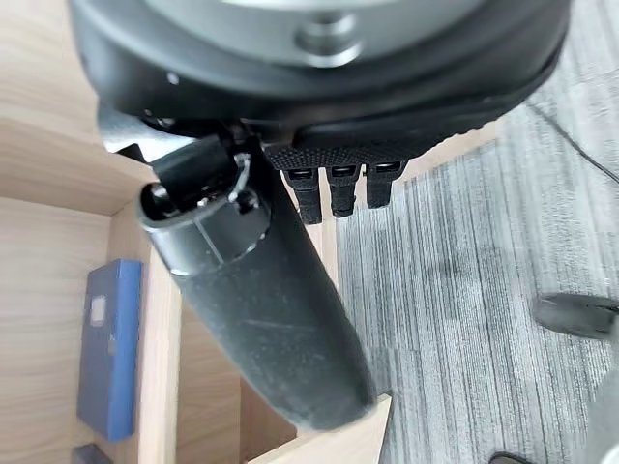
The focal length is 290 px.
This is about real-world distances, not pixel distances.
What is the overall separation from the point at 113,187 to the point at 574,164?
82.0 cm

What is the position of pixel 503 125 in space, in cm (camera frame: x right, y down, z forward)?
(39.3, -23.9, 59.6)

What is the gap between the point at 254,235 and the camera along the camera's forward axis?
6.9cm

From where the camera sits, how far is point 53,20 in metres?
0.24

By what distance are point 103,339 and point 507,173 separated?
83.2 cm

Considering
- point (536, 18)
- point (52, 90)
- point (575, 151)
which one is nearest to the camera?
point (536, 18)

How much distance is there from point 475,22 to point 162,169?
0.07 m

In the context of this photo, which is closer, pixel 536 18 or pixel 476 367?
pixel 536 18

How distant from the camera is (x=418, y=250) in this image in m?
0.68

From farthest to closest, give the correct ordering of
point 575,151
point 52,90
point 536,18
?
point 575,151 > point 52,90 > point 536,18

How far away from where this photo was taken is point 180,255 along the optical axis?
0.07 metres

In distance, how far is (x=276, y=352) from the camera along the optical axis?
83 millimetres

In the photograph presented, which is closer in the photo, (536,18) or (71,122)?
(536,18)

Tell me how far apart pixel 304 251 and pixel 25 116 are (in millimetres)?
433

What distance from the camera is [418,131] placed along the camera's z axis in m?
0.07

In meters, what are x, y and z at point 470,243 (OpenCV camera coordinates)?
(0.337, 0.001, 0.614)

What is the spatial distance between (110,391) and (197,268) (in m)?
0.57

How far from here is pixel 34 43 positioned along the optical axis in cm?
25.7

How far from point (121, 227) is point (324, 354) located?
645mm

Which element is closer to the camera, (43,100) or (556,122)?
(43,100)

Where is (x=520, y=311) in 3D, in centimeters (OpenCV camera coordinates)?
(39.4, 12.9, 54.9)

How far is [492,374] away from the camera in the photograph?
0.57 meters

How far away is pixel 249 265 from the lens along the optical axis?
0.07 meters
